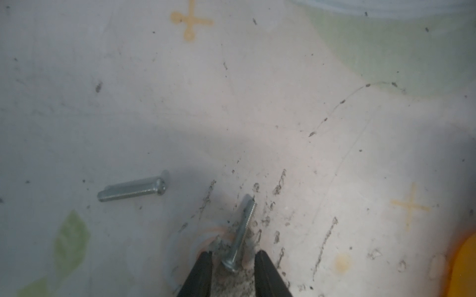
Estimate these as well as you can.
Which way is the short screw at column 228, row 261 from the hand, and how far along each of the hand's axes (m)?
Answer: 0.002 metres to the left, 0.007 metres down and 0.000 metres forward
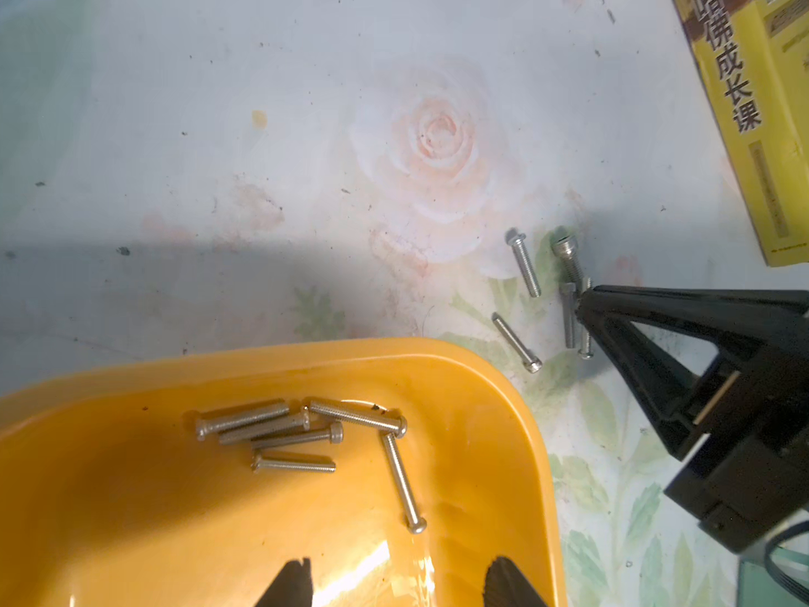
Which way is the slim screw at column 278, row 409 from the hand, and how far along each of the hand's axes?
A. 0.046 metres to the right, 0.004 metres up and 0.057 metres forward
B. 0.046 metres to the left, 0.004 metres up and 0.057 metres forward
Answer: B. 0.046 metres to the left, 0.004 metres up and 0.057 metres forward
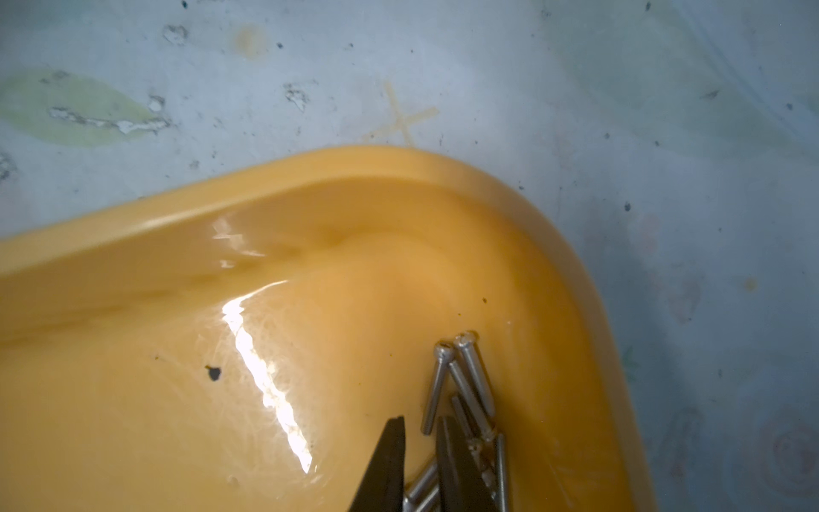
Which way is the screw at column 445, row 353 from the hand, and how far along each of the hand's axes (m)?
Answer: 0.012 metres to the right, 0.004 metres up and 0.029 metres forward
